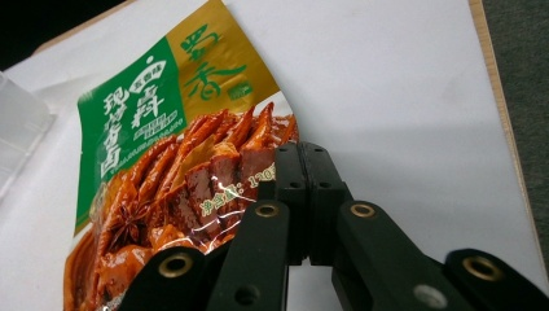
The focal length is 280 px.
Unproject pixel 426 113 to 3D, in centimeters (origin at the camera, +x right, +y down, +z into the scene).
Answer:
(6.4, -1.8, 11.8)

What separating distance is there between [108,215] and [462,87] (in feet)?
0.620

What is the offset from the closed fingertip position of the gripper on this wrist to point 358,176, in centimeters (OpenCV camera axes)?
(2.7, 0.3, 0.6)

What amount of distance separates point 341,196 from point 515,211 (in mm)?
60

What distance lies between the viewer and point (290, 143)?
13.1 cm

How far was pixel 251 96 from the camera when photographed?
16.0 cm

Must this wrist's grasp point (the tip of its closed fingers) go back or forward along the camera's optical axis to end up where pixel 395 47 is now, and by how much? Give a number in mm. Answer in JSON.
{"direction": "forward", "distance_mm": 29}

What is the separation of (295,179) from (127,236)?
0.108m

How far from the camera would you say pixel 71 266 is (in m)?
0.160

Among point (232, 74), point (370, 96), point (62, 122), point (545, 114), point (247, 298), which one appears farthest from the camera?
point (545, 114)

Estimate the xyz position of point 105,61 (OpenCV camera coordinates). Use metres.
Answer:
(-0.195, -0.109, 0.324)

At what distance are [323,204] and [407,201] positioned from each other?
4.6cm

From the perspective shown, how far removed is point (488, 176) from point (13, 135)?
381mm

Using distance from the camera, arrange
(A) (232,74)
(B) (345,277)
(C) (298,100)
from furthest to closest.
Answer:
(A) (232,74)
(C) (298,100)
(B) (345,277)

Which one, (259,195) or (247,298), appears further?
(259,195)

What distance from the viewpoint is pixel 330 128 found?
0.136 meters

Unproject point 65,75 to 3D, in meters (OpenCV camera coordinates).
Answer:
(-0.277, -0.105, 0.371)

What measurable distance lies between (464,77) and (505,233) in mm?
65

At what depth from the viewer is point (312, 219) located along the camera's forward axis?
7.9 cm

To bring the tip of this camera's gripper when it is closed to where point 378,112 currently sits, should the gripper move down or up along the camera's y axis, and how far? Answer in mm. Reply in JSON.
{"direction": "up", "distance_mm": 26}

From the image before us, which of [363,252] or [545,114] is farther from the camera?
[545,114]

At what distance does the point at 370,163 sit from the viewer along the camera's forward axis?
0.119m

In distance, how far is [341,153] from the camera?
0.127 meters

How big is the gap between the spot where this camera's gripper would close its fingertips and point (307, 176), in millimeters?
24

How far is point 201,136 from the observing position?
154 mm

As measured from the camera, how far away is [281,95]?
152 mm

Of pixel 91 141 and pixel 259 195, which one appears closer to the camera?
pixel 259 195
